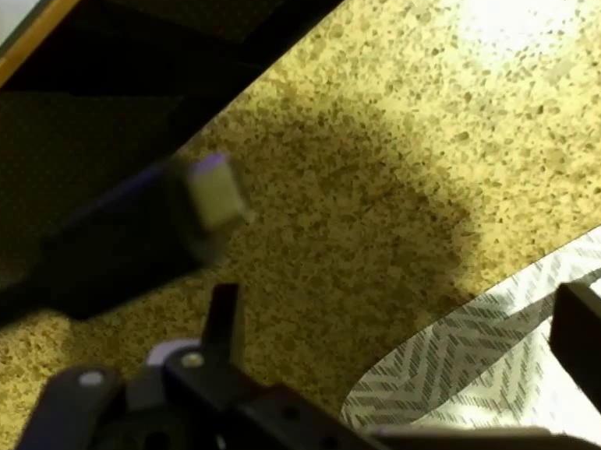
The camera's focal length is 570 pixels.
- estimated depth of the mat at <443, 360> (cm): 29.7
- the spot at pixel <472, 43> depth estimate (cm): 26.6
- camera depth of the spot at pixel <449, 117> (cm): 27.4
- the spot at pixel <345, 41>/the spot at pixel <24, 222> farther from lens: spot at pixel <24, 222>
